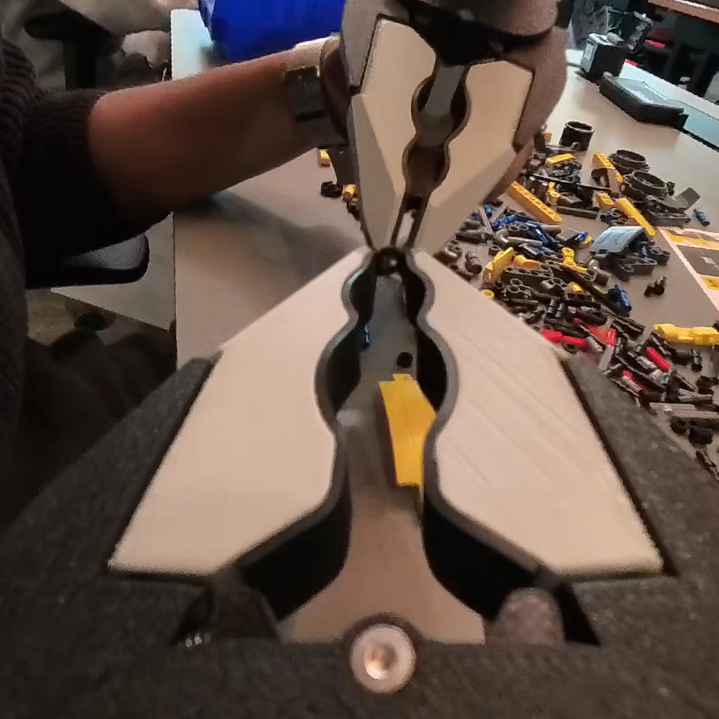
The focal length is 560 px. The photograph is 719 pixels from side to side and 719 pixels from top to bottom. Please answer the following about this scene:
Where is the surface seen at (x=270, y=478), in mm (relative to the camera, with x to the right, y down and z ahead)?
(-12, 15, 77)

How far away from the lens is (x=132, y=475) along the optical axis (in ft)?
0.26

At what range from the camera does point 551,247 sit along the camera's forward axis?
36.9cm

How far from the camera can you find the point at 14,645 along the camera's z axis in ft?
0.20

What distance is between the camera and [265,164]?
1.112 feet

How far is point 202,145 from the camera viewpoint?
0.33 meters

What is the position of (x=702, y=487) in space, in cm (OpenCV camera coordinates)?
(4.6, 1.7, 7.3)

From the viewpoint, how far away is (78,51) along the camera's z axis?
964 millimetres

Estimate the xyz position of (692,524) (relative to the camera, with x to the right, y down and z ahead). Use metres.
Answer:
(0.041, 0.020, 0.068)

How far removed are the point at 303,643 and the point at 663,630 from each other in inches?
1.47

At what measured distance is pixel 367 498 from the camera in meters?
0.21

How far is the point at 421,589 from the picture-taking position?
188 millimetres

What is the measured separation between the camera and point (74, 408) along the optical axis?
311mm
